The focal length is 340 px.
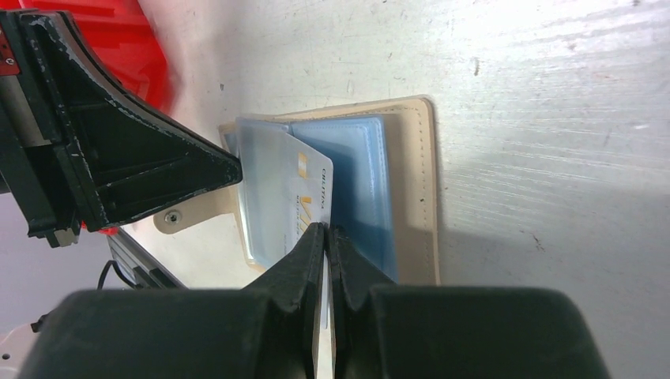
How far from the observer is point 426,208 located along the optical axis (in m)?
0.133

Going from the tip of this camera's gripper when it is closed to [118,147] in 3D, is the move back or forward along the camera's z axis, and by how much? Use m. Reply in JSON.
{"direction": "forward", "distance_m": 0.023}

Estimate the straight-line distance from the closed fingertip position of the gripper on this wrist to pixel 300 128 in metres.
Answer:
0.050

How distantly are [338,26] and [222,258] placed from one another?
0.225 m

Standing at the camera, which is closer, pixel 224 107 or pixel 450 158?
pixel 450 158

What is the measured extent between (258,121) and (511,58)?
133 mm

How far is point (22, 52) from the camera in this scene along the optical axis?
13.1 cm

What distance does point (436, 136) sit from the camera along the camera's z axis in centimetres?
12.3

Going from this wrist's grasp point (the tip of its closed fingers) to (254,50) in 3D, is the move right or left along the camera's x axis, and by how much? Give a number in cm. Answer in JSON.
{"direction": "left", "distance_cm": 4.0}

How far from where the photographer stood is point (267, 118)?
0.195 meters

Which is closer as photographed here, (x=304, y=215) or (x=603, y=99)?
(x=603, y=99)

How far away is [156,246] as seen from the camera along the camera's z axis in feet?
1.495

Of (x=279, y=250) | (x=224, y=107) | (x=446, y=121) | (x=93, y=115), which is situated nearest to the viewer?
(x=446, y=121)

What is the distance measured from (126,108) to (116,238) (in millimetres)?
592

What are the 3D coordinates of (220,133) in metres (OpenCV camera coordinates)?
(-0.078, -0.039, 0.239)

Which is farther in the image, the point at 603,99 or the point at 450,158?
the point at 450,158

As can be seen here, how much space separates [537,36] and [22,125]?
19.0cm

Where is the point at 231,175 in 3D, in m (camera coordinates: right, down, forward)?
(-0.063, -0.008, 0.213)

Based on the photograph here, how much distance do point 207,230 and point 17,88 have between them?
189mm

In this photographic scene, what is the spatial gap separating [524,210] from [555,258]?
17 millimetres

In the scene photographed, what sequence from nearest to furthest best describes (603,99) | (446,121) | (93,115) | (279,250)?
(603,99) → (446,121) → (93,115) → (279,250)

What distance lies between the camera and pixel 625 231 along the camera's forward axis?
90 millimetres

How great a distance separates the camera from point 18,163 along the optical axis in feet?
0.461

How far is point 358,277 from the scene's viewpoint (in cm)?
8.6

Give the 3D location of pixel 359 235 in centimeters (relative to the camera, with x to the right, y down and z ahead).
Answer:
(1.2, 2.0, 14.5)

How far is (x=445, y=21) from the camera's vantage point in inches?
4.33

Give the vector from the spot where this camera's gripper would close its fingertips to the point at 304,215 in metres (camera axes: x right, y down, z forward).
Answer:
(-0.010, -0.006, 0.013)
